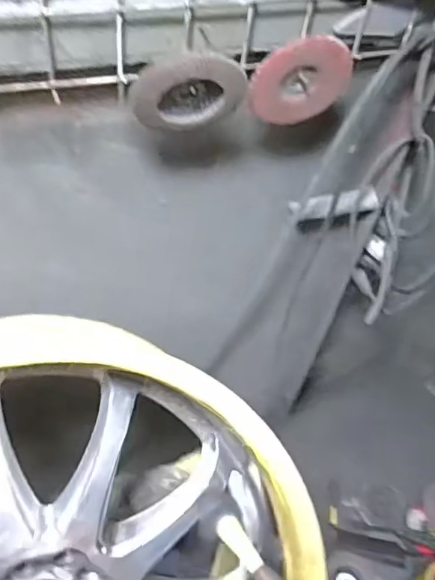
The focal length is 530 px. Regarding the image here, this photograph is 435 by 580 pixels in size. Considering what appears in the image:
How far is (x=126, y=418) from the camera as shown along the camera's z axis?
0.44m

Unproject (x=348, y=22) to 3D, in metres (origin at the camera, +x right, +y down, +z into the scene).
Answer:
(0.113, -0.232, 0.466)

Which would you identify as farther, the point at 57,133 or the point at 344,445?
the point at 344,445

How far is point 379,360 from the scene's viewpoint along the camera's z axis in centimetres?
111.4

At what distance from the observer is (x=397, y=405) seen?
106.6 centimetres

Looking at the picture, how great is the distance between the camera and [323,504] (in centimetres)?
93.9

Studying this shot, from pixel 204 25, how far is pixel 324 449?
0.80m

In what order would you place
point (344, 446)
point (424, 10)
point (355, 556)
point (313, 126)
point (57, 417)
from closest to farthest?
point (424, 10)
point (313, 126)
point (57, 417)
point (355, 556)
point (344, 446)

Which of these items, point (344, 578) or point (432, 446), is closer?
point (344, 578)

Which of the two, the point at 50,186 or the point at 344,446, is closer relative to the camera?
the point at 50,186

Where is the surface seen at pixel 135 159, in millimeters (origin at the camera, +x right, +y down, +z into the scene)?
(-84, -134, 542)

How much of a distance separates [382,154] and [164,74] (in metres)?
0.32

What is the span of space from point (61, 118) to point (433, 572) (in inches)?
33.78

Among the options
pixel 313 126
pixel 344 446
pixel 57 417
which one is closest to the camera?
pixel 313 126

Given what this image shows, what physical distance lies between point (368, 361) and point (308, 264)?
0.43 m

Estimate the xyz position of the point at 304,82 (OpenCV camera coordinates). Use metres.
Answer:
(0.076, -0.183, 0.472)

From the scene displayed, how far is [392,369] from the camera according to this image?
1096 millimetres

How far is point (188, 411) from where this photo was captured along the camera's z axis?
0.50 metres

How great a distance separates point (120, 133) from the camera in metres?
0.52

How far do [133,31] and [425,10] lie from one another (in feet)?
0.87

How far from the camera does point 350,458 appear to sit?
3.266ft

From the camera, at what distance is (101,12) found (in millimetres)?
380

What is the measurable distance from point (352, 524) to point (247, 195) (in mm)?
624
